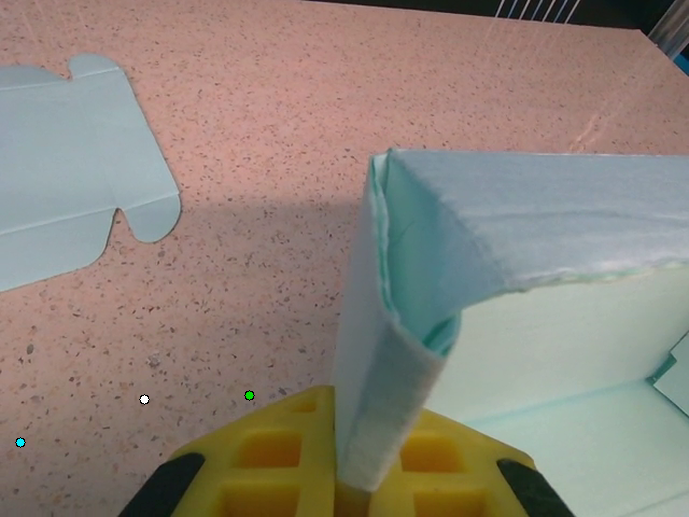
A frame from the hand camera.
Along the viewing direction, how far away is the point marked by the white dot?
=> It's about 218 mm away.
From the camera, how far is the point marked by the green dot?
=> The depth is 228 mm.
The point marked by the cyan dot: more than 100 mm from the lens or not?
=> Yes
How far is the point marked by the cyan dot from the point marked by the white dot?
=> That's roughly 55 mm.
